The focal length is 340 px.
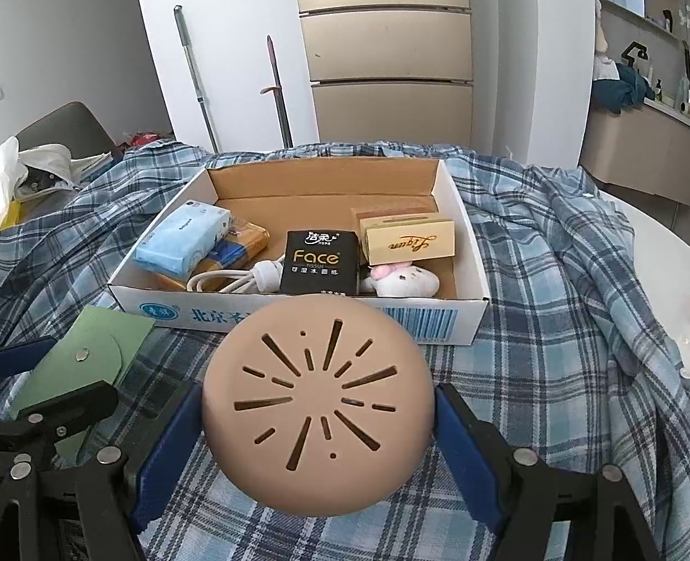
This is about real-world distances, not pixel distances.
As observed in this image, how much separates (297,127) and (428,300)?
1.625m

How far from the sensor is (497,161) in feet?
1.037

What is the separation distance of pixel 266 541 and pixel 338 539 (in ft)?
0.110

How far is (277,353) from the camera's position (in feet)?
0.365

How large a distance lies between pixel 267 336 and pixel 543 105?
1.297 m

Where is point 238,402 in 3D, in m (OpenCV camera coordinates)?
(-0.034, 0.039, 0.100)

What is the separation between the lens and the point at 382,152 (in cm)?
37.2

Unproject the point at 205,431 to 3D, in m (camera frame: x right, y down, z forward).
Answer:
(-0.045, 0.049, 0.097)

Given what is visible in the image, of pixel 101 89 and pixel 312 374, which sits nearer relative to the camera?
pixel 312 374

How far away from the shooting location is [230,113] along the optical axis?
60.76 inches

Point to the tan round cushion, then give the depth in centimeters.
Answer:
[315, 408], 10.1 centimeters

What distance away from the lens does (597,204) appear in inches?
9.55

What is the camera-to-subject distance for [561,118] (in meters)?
0.962

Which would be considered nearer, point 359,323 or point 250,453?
point 250,453

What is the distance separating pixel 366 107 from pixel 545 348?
1.029 m

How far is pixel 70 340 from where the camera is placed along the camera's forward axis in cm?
15.6

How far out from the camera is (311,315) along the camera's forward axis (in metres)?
0.120

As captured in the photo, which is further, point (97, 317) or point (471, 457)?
point (97, 317)

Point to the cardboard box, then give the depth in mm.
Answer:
(259, 181), 331 mm
